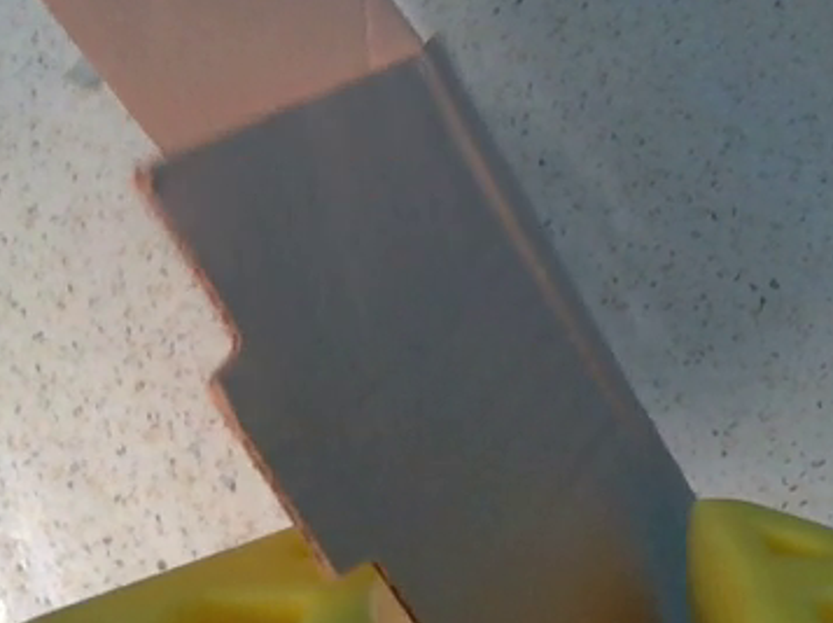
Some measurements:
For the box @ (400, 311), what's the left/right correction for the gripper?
Left: 1.4 centimetres.
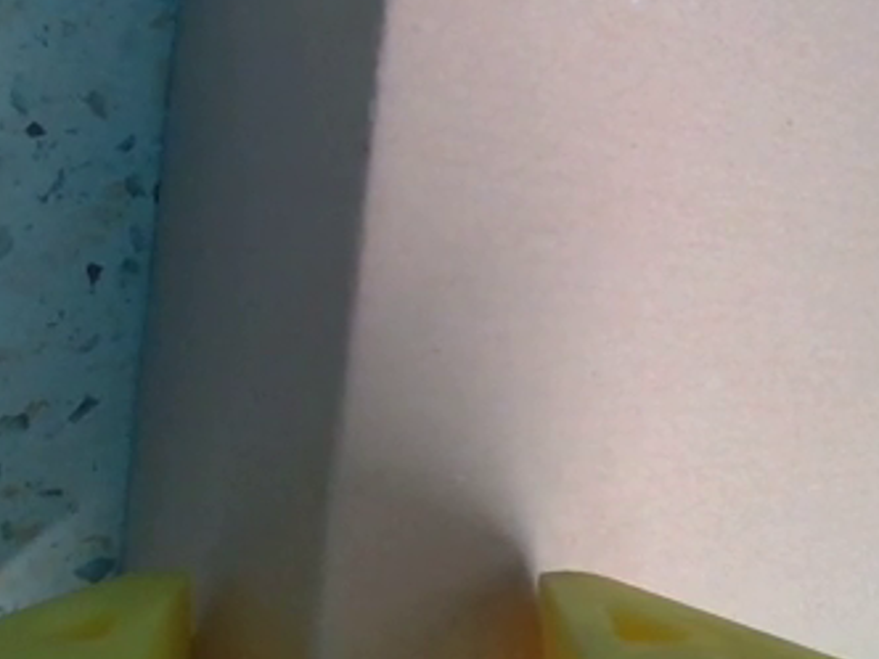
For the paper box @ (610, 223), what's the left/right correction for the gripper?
Right: 2.3 centimetres.
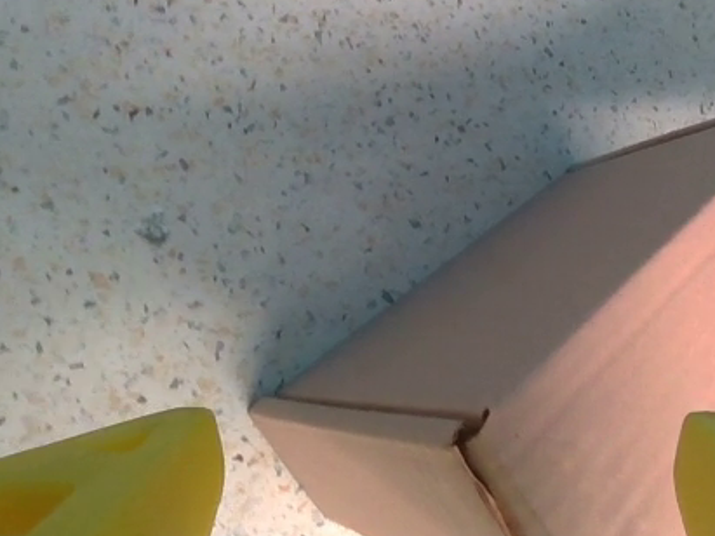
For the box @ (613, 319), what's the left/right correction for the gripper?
Right: 3.2 centimetres.
